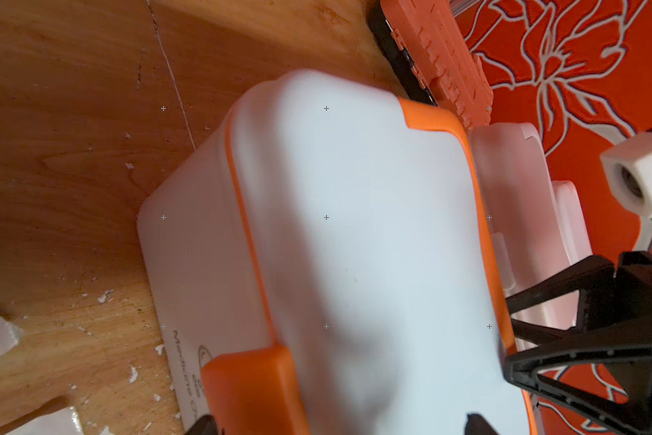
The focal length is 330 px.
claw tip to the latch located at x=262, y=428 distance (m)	0.03
